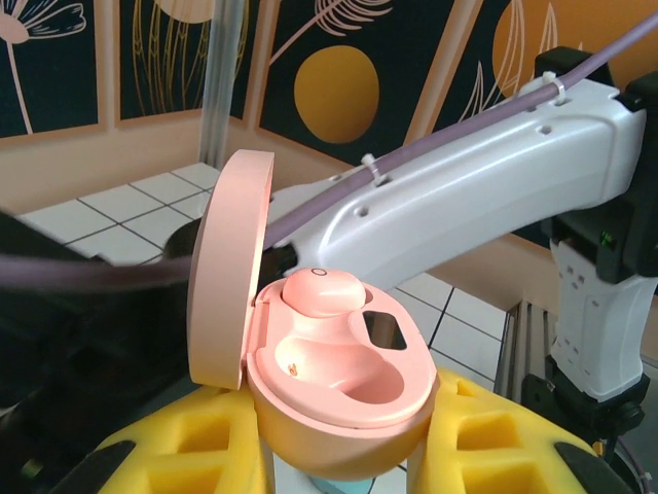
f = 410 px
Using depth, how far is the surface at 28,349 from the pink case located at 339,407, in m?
about 0.15 m
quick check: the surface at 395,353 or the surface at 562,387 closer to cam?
the surface at 395,353
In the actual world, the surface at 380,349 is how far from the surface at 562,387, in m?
about 0.44 m
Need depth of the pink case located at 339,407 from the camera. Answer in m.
about 0.07 m
